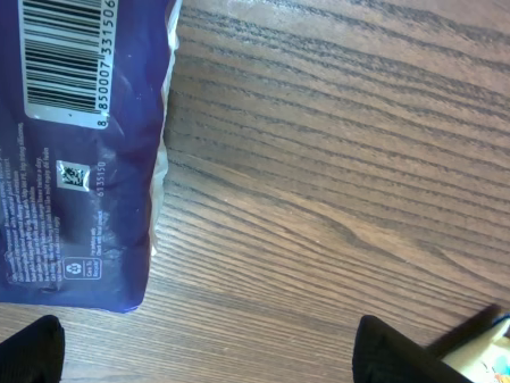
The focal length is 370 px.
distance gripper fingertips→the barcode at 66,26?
7.8 centimeters
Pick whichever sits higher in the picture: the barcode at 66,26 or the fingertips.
the barcode at 66,26
